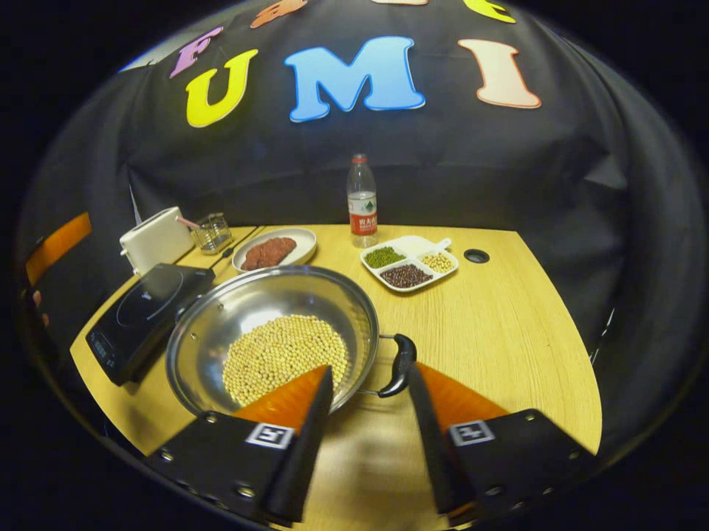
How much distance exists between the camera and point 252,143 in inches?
22.45

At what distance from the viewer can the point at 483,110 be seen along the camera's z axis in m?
0.372

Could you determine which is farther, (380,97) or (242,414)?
(380,97)

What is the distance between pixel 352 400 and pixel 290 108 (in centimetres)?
72.4

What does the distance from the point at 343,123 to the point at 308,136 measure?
0.334ft

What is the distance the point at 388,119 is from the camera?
46.1 centimetres

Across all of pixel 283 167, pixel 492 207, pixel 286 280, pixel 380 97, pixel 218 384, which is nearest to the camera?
pixel 218 384

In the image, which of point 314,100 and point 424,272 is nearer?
point 424,272

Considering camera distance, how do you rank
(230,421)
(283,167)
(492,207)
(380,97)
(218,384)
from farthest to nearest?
(283,167) > (492,207) > (380,97) > (218,384) > (230,421)

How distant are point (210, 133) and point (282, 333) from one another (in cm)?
75.2

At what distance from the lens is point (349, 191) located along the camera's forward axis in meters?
0.480

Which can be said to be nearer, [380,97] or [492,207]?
[380,97]

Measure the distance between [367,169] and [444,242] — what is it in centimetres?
23.7

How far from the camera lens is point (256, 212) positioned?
71.8 cm

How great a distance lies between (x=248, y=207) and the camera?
71.3 centimetres

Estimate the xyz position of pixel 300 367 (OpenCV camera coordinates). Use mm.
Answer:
(-70, 144, 266)

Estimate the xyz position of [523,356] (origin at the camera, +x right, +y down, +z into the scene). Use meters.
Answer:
(0.219, 0.134, 0.227)

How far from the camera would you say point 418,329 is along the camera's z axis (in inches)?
12.19

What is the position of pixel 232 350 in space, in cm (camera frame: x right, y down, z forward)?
(-17.8, 13.7, 28.8)

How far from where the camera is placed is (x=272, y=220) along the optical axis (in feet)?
2.371

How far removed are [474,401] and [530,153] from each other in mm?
609

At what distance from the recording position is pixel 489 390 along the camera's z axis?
0.202 meters

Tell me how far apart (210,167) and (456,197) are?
30.98 inches
